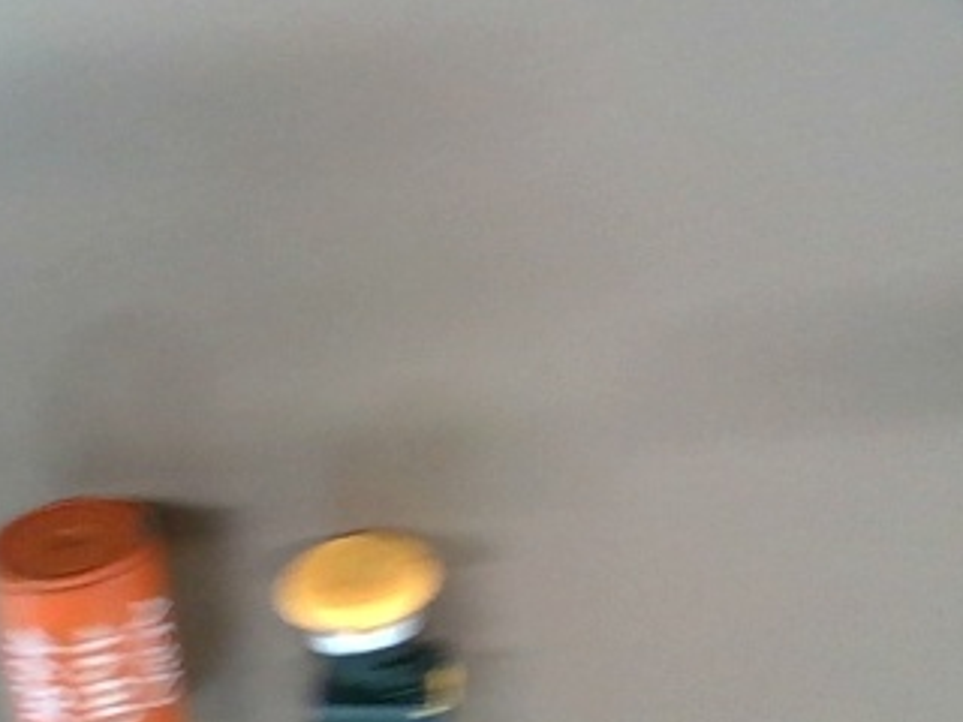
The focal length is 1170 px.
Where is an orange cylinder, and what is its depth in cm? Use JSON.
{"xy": [73, 570], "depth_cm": 30.6}
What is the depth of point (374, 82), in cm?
28.0
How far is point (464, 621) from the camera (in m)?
0.34
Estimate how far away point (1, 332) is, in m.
0.32
